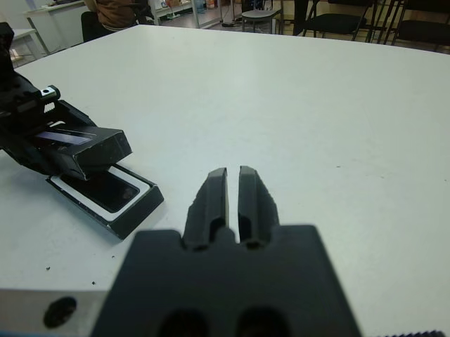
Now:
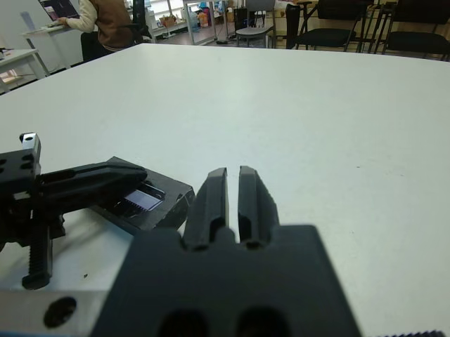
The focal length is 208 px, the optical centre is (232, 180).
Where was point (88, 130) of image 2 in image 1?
hidden
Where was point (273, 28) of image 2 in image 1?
[281, 11]
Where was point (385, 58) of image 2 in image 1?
[393, 50]
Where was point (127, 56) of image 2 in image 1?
[125, 38]
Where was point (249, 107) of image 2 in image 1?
[244, 96]
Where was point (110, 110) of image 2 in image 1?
[103, 95]
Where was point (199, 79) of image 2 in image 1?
[196, 64]
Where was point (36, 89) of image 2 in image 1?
[31, 71]
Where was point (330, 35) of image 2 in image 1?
[339, 21]
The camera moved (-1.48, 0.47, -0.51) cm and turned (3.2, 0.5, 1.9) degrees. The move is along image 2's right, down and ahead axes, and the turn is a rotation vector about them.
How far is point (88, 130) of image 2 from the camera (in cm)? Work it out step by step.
In image 1: hidden, so can't triangulate
Estimated depth: about 34.1 cm
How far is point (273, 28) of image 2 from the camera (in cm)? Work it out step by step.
In image 1: (281, 11)
Lens distortion: small
Without the rotation = (281, 11) rotated by (-3.2, -0.5, -1.9) degrees = (272, 28)
Shift in x = 272 - 273 = -1 px, too small to triangulate
Estimated depth: about 241.9 cm
